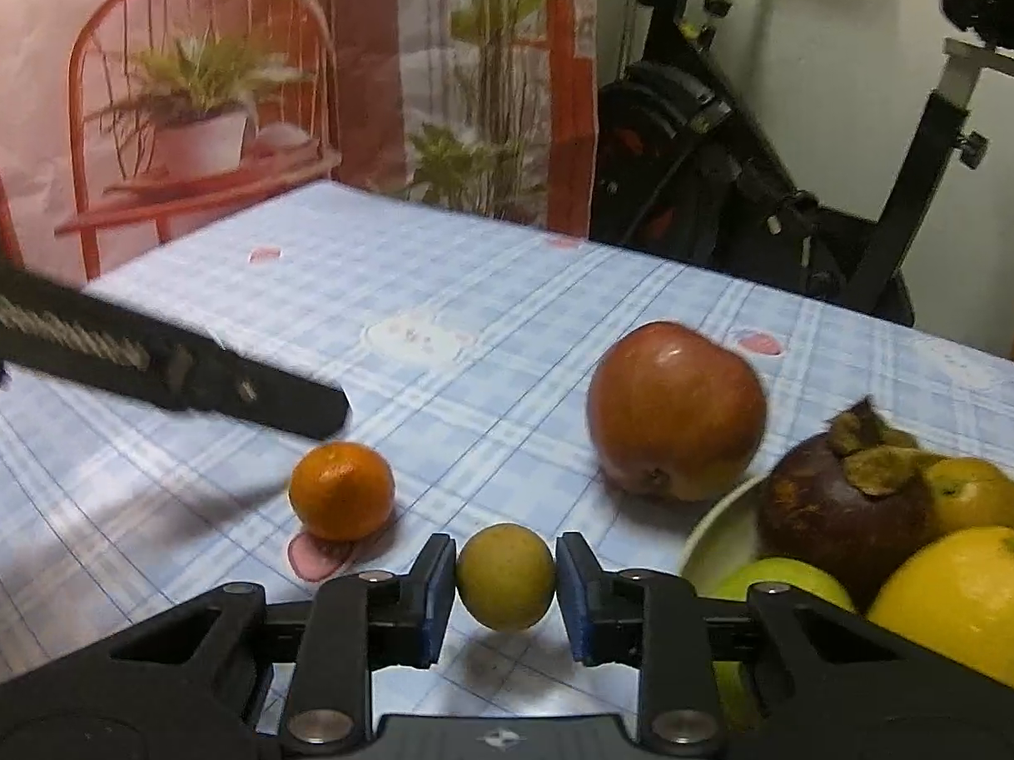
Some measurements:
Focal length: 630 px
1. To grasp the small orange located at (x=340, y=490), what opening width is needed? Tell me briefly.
roughly 3.6cm
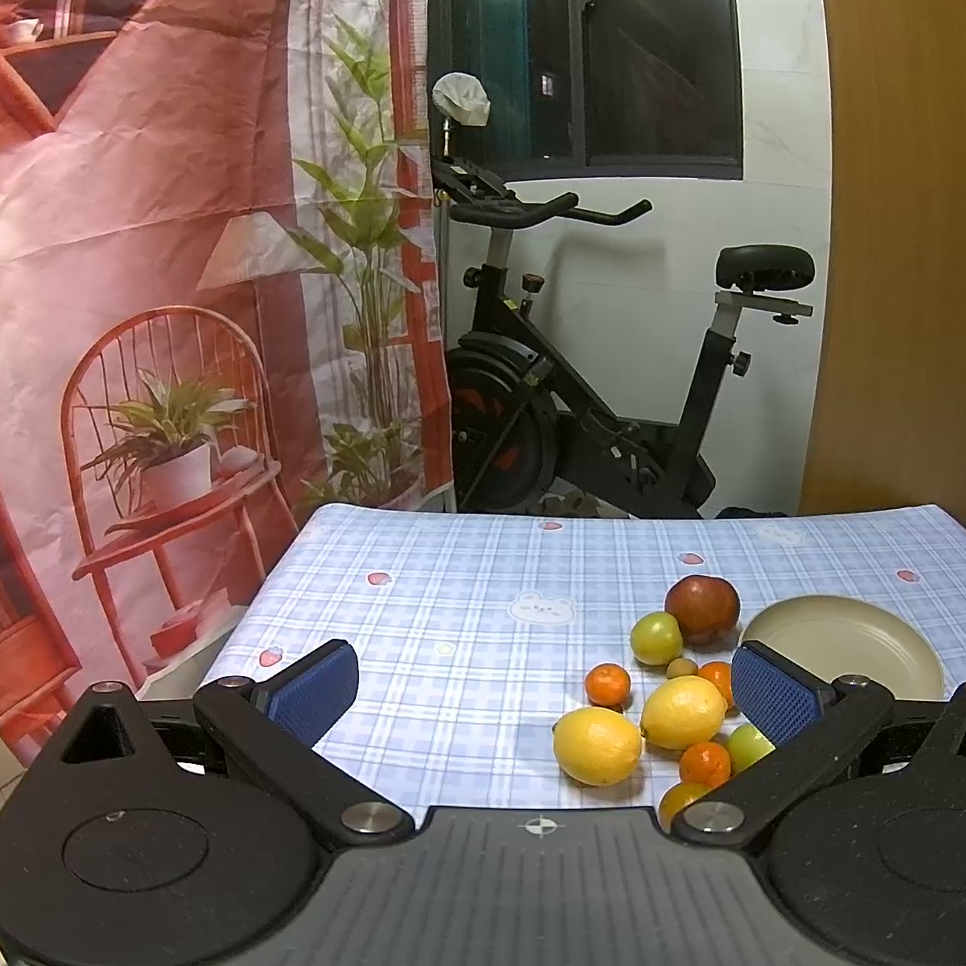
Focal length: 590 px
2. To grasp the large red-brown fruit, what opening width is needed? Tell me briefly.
roughly 6.1cm
